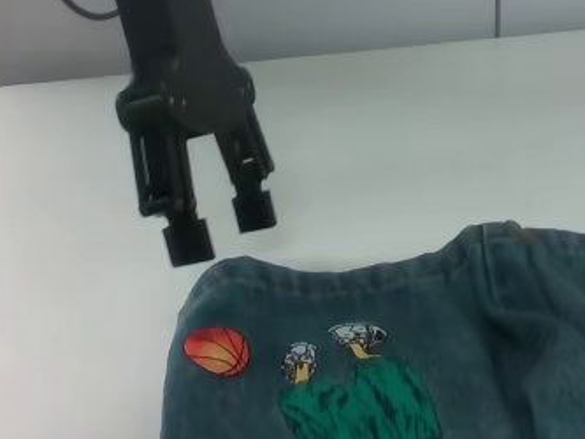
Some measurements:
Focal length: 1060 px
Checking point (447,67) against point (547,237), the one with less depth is point (547,237).
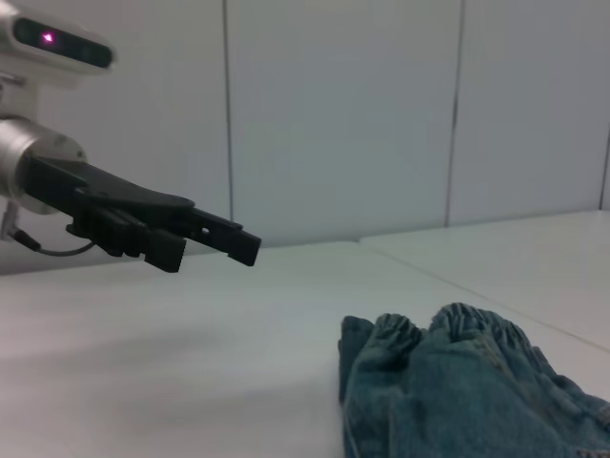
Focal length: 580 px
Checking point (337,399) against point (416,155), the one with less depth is point (337,399).
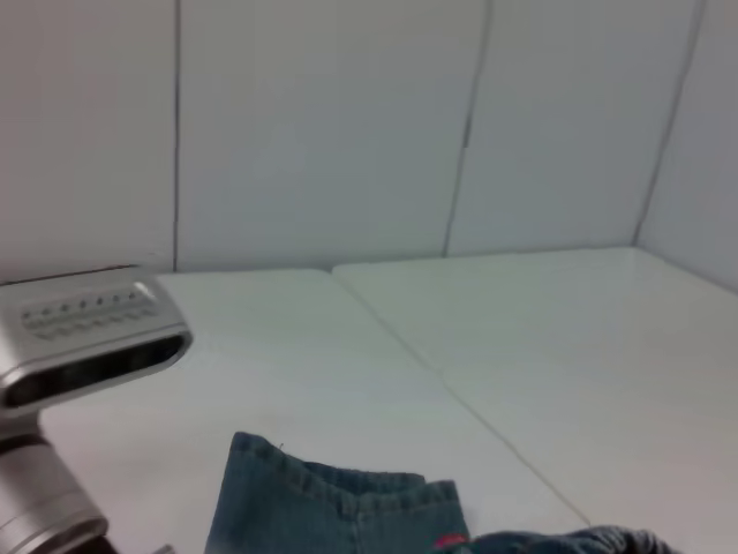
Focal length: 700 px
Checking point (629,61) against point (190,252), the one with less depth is point (190,252).
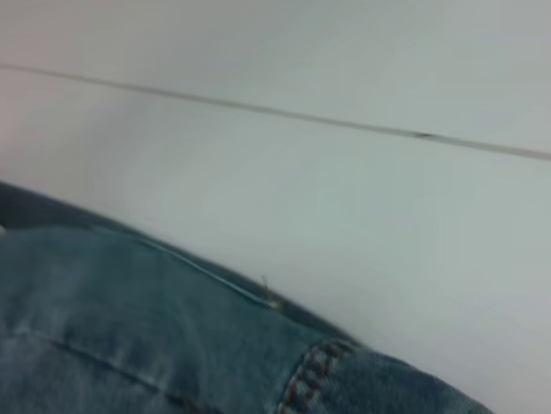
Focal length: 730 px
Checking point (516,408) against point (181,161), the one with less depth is point (516,408).
